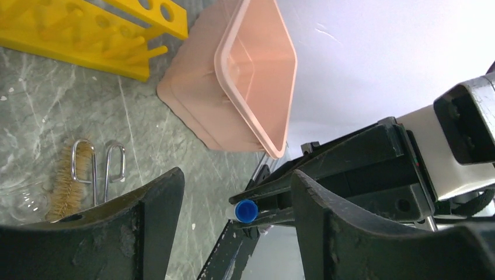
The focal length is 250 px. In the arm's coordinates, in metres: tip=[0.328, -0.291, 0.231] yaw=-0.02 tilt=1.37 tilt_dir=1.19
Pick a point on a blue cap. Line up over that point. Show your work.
Blue cap: at (246, 210)
Where the gripper would land: (53, 185)
Gap right in the image ≈ 0.020 m
Gap up in the image ≈ -0.023 m
Image right, in the arm's axes = (cos(yaw), sin(yaw)) = (cos(-0.02), sin(-0.02)) = (1.000, -0.020)
Image up, in the arm's axes = (-sin(yaw), cos(yaw)) = (0.020, 1.000)
Move = gap right · image right + gap up · image up = 0.020 · (1.000, -0.020) + (-0.023) · (0.020, 1.000) = (0.020, -0.023) m
Goal = tip + move = (0.328, -0.291) + (0.020, -0.023) = (0.348, -0.314) m
Distance to move = √(0.020² + (-0.023)²) = 0.030 m
Lined up already (within 0.02 m)? 0.030 ≥ 0.02, so no
